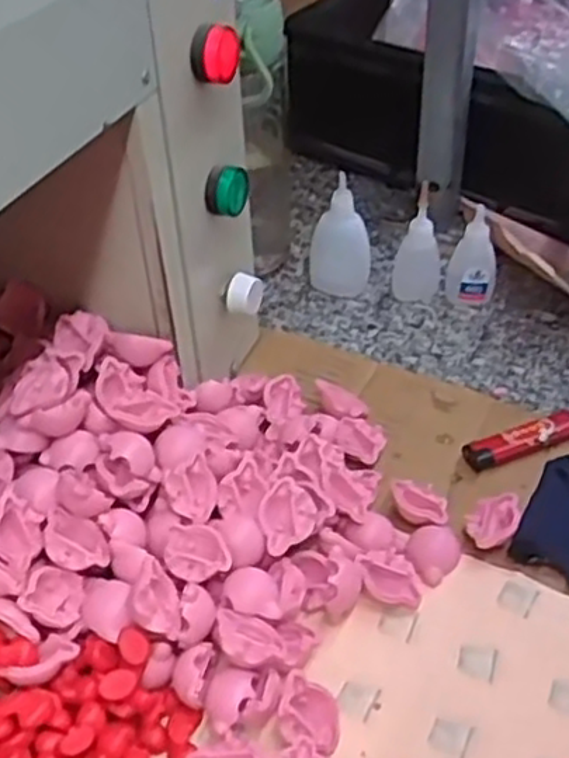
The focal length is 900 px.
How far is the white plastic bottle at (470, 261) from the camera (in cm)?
64.6
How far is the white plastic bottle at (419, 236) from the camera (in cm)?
65.1
